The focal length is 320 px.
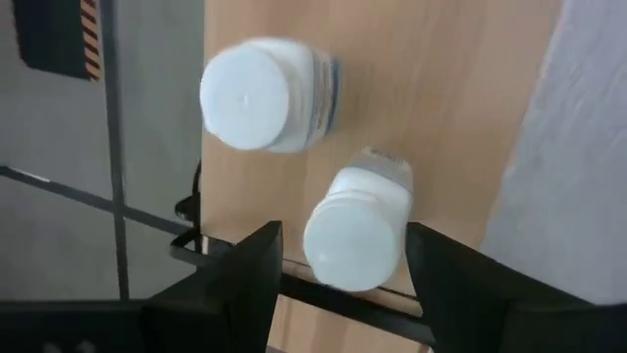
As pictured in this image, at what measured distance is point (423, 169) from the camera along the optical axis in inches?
7.22

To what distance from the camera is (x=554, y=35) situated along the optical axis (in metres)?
0.15

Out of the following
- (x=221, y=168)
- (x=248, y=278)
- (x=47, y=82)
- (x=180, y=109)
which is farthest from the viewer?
(x=47, y=82)

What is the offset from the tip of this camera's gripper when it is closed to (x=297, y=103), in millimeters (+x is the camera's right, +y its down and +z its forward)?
(-17, -48, 13)

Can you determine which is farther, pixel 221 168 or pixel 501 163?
pixel 221 168

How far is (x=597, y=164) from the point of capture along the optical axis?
11.20 inches

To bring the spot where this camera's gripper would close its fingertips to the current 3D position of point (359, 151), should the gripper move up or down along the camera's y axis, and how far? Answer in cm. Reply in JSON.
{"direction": "up", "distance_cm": 3.6}

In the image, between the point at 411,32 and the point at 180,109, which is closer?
the point at 411,32

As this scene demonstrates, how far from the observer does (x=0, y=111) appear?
1646 mm

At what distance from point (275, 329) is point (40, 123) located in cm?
183.2

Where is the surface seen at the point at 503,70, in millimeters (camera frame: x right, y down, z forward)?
(95, -56, 160)

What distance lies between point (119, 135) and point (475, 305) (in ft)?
5.55

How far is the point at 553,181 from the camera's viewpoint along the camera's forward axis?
29.8 cm

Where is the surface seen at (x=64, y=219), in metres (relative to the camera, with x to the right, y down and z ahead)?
(-1.403, 0.221, 1.745)

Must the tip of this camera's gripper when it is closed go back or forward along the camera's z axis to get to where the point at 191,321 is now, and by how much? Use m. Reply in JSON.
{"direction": "back", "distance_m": 0.064}

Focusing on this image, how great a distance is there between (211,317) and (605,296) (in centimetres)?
41.1

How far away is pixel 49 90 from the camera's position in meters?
1.51

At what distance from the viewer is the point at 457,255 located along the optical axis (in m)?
0.08

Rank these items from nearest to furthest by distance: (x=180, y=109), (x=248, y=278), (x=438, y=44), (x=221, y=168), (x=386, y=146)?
(x=248, y=278) < (x=438, y=44) < (x=386, y=146) < (x=221, y=168) < (x=180, y=109)

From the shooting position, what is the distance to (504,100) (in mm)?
163

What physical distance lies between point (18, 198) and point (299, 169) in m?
2.35

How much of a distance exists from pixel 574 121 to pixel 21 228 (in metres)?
2.60

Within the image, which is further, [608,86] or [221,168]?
[608,86]

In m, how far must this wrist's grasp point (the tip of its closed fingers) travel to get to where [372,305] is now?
0.15

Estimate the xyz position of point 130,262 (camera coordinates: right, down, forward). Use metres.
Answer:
(-0.987, 0.440, 1.674)

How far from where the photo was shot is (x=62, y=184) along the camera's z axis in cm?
166.1

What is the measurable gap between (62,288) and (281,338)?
7.133 feet
